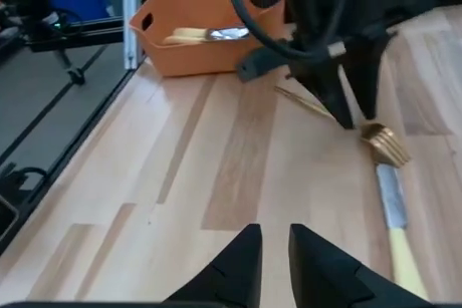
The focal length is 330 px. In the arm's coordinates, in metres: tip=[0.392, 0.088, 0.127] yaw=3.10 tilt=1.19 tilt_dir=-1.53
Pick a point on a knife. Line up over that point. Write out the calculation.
Knife: at (407, 276)
Going straight down, the gripper lands: below the picture
Gap right in the picture ≈ 0.077 m
Gap up in the picture ≈ 0.049 m
Picture right, in the arm's axes = (cos(yaw), sin(yaw)) = (cos(3.10), sin(3.10)) = (-0.999, 0.042)
Picture up, in the arm's axes = (-sin(yaw), cos(yaw)) = (-0.042, -0.999)
Move = gap right × picture right + gap up × picture up = 0.077 × (-0.999, 0.042) + 0.049 × (-0.042, -0.999) = (-0.079, -0.046) m
Goal = tip + move = (0.392, 0.088) + (-0.079, -0.046) = (0.313, 0.042) m
Length of the move = √((-0.079)² + (-0.046)²) = 0.091 m
Lined up already (within 0.02 m)? 0.091 ≥ 0.02, so no
